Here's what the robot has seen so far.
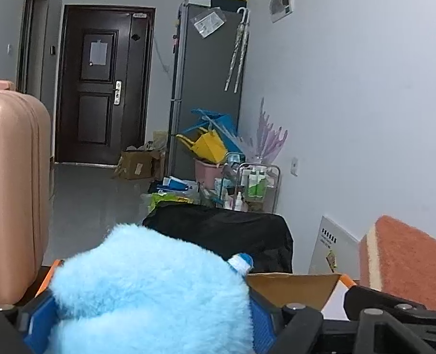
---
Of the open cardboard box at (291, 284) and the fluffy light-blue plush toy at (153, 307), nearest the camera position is the fluffy light-blue plush toy.
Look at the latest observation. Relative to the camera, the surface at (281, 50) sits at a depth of 82.2 inches.
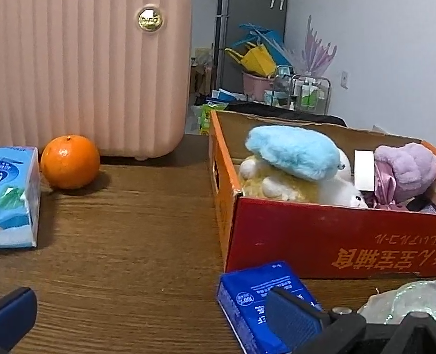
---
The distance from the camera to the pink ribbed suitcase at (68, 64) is 14.3 inches.
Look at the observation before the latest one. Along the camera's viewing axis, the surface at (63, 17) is 157.5 inches out.
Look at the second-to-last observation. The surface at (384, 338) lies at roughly 3.5 inches from the camera.
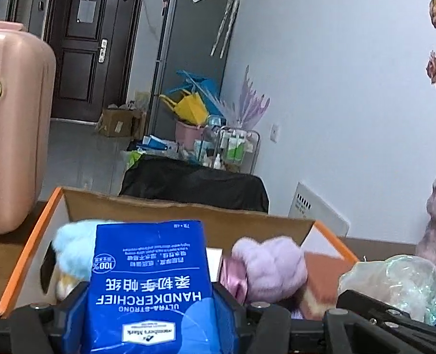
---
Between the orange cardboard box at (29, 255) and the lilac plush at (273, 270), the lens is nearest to the orange cardboard box.
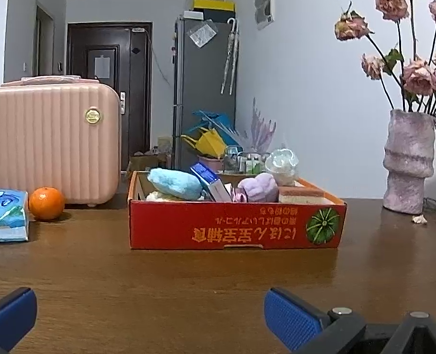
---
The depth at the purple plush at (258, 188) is 22.7 inches.
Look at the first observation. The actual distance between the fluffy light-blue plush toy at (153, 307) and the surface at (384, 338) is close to 3.0 inches.
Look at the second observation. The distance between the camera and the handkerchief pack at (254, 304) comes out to 8.3 inches.
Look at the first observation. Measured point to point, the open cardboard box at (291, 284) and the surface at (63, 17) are 184.6 inches apart.
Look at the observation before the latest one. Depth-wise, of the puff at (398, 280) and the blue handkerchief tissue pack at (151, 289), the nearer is the blue handkerchief tissue pack.
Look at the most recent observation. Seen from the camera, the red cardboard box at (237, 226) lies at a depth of 19.6 inches.
